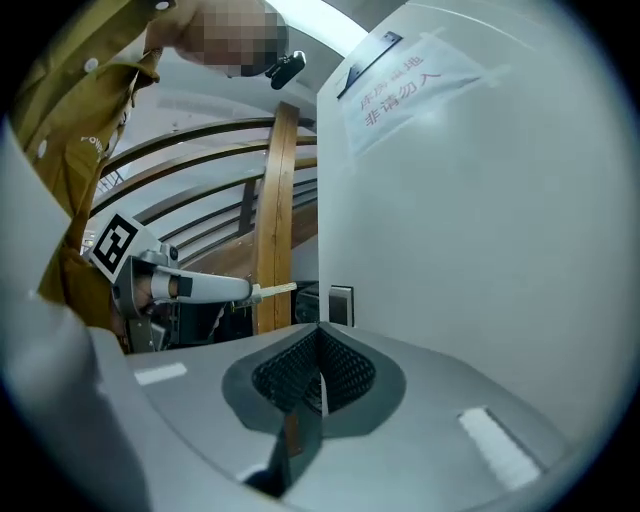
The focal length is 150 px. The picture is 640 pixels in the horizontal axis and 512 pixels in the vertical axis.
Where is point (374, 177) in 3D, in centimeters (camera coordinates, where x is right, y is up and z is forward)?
(10.4, 14.8, 26.6)

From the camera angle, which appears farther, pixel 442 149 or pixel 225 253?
pixel 225 253

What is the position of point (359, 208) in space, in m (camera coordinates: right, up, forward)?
(0.079, 0.093, 0.299)

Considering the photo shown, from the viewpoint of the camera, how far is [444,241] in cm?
16.3

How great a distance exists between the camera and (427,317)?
6.76 inches

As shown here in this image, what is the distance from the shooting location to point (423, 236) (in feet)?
0.616

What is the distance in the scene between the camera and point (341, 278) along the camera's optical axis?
13.11 inches

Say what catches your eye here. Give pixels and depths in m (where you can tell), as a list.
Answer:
- lock plate [342,306]: 0.311 m
- key [272,291]

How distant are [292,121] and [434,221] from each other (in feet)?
3.640

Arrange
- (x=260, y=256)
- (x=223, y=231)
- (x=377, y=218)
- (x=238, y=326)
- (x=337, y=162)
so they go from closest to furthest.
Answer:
1. (x=377, y=218)
2. (x=337, y=162)
3. (x=260, y=256)
4. (x=238, y=326)
5. (x=223, y=231)

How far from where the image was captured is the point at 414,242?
0.199 m

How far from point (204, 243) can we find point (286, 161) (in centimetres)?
160.0

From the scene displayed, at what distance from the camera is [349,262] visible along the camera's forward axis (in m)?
0.316

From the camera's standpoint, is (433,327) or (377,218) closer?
(433,327)

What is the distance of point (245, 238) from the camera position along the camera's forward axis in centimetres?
73.8

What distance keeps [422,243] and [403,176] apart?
4.54 inches

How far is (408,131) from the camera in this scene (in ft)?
0.647

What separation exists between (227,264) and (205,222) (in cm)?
139.4
